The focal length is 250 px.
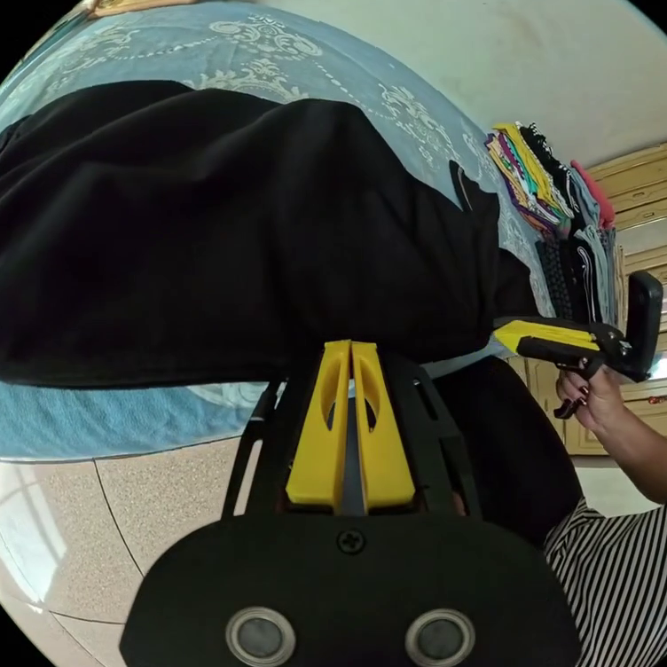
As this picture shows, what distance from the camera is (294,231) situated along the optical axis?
0.662 ft

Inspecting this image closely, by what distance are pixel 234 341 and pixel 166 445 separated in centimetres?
9.2

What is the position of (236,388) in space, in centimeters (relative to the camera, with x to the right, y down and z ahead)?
(-6.4, 3.4, 15.3)

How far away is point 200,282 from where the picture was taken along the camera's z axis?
0.153m

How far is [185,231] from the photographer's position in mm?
154

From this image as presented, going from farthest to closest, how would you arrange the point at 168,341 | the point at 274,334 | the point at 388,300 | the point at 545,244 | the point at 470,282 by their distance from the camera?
the point at 545,244
the point at 470,282
the point at 388,300
the point at 274,334
the point at 168,341

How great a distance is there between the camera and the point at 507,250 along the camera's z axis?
47.4cm

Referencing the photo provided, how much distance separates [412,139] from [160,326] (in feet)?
1.705

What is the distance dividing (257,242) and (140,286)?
0.301 ft

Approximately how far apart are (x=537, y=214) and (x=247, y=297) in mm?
1066

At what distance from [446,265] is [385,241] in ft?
0.333

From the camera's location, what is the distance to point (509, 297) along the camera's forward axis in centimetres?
41.1

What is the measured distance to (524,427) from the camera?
11.27 inches

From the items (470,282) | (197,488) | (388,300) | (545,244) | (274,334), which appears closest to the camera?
(274,334)

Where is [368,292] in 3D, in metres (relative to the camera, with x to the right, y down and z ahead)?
(0.032, -0.038, 0.225)

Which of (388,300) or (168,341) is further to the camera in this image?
(388,300)

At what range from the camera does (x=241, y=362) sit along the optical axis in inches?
6.01

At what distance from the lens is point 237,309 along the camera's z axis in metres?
0.162

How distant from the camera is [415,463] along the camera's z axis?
0.064 m

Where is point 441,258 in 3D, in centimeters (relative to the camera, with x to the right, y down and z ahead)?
(13.4, -9.7, 28.9)

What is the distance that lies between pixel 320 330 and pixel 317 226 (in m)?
0.094

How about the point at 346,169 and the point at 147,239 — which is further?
the point at 346,169

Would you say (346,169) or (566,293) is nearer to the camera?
(346,169)
